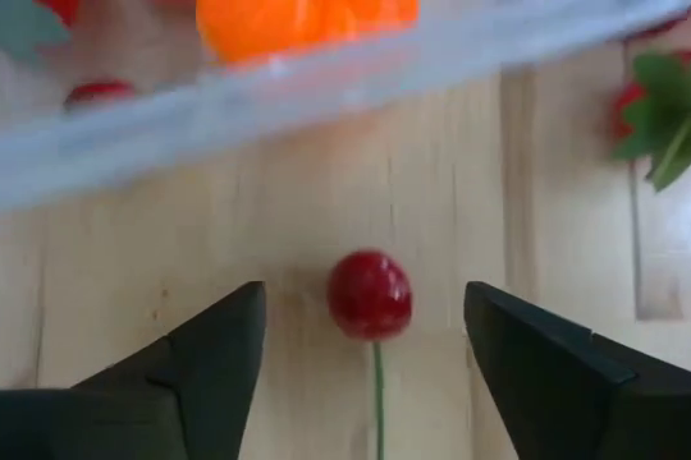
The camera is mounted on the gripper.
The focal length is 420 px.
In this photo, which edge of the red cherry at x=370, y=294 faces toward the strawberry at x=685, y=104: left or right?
Right
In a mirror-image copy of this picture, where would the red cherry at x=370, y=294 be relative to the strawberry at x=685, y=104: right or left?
Right
